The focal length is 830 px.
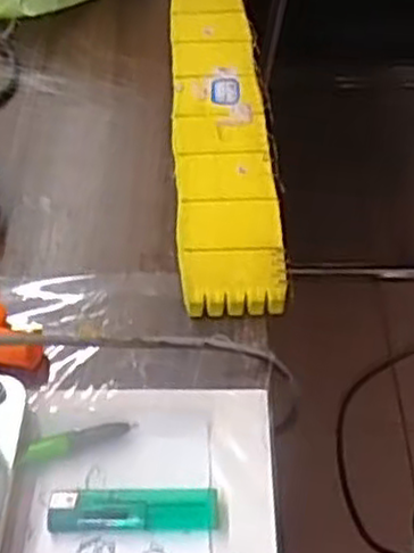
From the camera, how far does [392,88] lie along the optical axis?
4.801 feet

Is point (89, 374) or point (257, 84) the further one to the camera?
point (257, 84)

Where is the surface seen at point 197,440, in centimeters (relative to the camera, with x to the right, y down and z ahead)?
(-0.5, 8.2, 41.4)

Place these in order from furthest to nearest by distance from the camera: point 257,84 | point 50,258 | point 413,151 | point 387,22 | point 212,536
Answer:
point 413,151 > point 387,22 > point 257,84 > point 50,258 > point 212,536

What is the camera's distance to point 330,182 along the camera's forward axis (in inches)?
60.02

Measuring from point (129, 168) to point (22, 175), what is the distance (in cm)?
7.2

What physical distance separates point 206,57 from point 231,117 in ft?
0.236

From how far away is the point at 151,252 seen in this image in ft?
1.657

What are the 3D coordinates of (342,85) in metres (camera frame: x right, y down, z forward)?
(0.239, -0.336, 1.468)

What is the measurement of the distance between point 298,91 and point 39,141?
2.992 feet

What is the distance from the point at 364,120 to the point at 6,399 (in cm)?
116.7

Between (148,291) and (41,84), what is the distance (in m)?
0.218

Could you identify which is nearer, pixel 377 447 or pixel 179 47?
pixel 179 47

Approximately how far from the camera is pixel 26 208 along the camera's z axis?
1.754 feet

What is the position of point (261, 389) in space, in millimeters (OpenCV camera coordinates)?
(28, 59, 436)

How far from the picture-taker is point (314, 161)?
1492mm

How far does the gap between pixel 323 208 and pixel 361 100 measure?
0.212 m

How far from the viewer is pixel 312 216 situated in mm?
1563

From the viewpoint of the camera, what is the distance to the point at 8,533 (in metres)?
0.386

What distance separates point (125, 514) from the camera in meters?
0.382

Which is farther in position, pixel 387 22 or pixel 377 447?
pixel 377 447

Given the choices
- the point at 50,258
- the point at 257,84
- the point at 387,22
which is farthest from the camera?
the point at 387,22

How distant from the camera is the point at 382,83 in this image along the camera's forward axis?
145.9 centimetres
